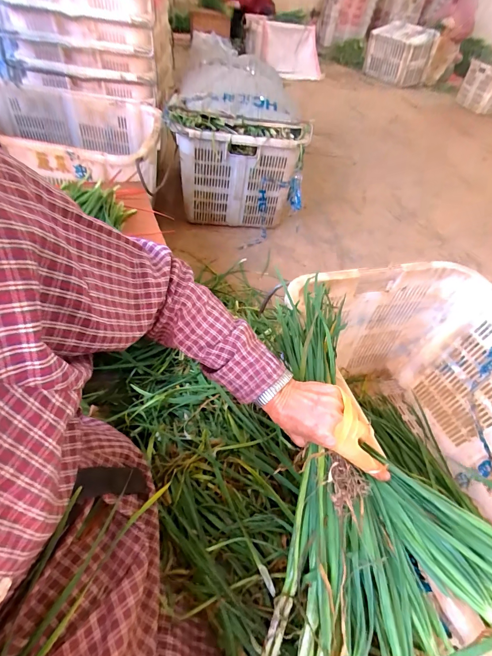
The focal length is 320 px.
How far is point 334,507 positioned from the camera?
33.5 centimetres

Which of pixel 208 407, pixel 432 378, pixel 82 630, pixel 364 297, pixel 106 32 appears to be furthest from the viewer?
pixel 106 32

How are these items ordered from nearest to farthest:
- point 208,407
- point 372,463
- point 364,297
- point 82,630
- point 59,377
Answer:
point 59,377, point 82,630, point 372,463, point 208,407, point 364,297

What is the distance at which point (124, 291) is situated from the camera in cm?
32.2

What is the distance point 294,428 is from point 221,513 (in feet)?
0.535

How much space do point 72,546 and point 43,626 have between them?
0.059 m

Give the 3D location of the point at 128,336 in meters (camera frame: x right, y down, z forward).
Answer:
(-0.115, 0.008, 0.313)

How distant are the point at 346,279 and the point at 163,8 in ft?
4.592

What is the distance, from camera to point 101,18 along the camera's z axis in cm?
98.2

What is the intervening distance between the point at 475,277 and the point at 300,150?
72.7 centimetres

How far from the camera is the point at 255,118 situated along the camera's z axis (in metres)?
1.037

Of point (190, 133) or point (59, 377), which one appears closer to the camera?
point (59, 377)

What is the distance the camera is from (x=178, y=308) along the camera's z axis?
39.1 centimetres

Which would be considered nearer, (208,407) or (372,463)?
(372,463)

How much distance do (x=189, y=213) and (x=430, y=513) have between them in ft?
3.977

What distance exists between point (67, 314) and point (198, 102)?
1095mm

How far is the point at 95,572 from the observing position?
1.001 feet

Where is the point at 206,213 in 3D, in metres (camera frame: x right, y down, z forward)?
(-0.154, -0.450, 1.264)

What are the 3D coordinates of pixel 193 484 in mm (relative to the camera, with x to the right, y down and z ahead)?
(-74, 222, 456)

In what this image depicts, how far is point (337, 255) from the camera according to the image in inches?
51.49

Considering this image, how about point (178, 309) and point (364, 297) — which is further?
point (364, 297)

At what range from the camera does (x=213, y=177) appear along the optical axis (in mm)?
1134

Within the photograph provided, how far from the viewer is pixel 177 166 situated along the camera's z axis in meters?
1.304
